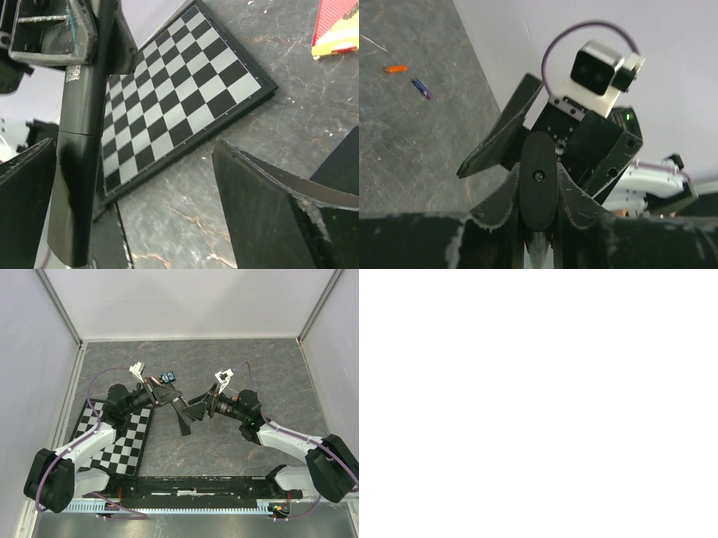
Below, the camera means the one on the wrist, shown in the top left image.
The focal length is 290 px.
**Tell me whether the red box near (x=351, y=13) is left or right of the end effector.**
right

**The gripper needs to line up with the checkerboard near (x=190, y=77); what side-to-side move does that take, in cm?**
right by 8.7

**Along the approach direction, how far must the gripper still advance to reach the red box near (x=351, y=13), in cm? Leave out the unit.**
20.7

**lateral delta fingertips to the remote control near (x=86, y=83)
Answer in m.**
left by 0.022

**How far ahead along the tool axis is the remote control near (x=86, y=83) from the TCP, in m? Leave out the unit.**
0.015

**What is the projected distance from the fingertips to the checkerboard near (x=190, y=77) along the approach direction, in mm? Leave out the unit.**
254

